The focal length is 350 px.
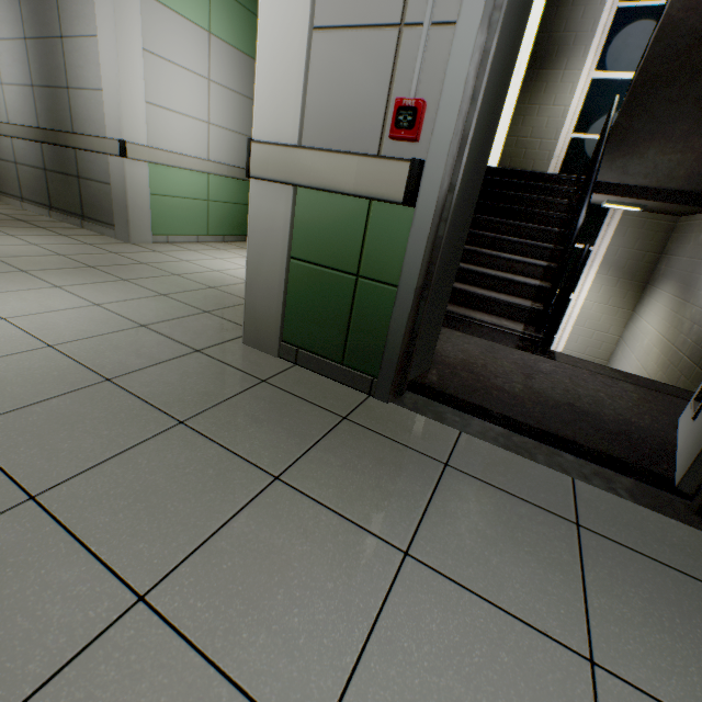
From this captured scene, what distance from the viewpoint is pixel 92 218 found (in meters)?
4.70

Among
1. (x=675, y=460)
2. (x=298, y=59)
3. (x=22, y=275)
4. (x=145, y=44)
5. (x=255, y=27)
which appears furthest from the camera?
(x=255, y=27)

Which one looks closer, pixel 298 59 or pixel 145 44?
pixel 298 59

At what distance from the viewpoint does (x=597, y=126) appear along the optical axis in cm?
596

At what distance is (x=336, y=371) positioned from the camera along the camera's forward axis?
77.9 inches

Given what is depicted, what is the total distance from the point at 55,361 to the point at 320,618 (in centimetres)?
172

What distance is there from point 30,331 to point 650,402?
13.1ft

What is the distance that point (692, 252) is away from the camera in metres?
4.67

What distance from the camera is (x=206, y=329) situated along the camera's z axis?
7.77 feet

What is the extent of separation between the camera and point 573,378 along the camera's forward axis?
105 inches

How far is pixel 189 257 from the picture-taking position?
14.1 feet

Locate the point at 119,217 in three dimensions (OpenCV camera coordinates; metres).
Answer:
(-2.91, -1.67, 4.40)

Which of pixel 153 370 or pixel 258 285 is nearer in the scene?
pixel 153 370

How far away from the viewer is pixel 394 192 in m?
1.53

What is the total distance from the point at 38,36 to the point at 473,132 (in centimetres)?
574

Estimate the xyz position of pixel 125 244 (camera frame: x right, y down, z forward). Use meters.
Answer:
(-2.81, -1.33, 4.37)

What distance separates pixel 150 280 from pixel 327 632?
320 cm

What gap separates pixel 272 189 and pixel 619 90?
23.0ft

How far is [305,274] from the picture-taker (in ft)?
6.31

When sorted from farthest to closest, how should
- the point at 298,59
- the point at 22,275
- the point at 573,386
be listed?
the point at 22,275
the point at 573,386
the point at 298,59

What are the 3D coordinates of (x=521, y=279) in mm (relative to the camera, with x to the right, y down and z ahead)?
(1692, -713, 3482)

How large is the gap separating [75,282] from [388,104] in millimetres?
2729

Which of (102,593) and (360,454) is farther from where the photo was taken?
(360,454)
